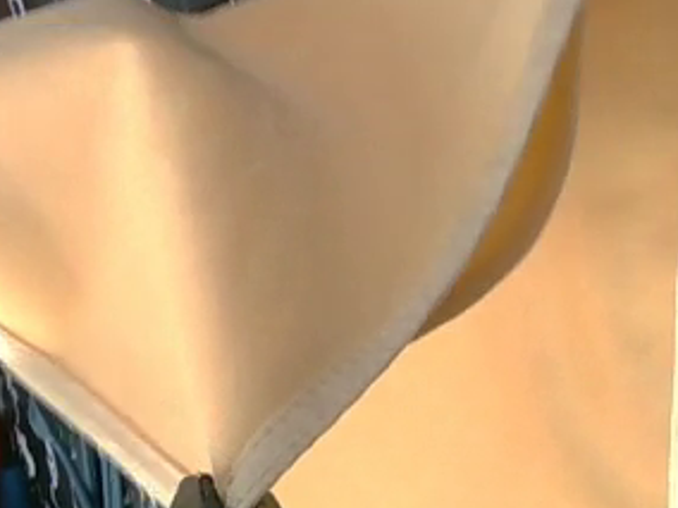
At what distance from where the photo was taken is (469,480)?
0.919ft

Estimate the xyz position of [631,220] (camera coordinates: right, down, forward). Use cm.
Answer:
(6.7, -0.7, 22.7)

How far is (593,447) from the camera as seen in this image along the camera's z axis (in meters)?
0.24

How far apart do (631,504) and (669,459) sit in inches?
0.71

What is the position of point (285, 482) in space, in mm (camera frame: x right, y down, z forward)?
(-21, 90, 358)

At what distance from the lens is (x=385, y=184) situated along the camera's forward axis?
16.6 cm

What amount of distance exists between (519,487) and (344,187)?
134 mm

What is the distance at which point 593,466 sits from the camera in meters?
0.24

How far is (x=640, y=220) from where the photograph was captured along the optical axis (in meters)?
0.23

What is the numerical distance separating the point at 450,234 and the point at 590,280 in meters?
0.09

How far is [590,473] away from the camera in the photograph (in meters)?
0.24

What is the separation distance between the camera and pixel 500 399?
0.27 metres

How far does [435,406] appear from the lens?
0.29 metres

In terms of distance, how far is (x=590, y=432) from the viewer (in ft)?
0.80

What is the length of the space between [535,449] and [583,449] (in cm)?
1.6

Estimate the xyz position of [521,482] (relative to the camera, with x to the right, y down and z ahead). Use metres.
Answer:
(0.051, 0.065, 0.264)
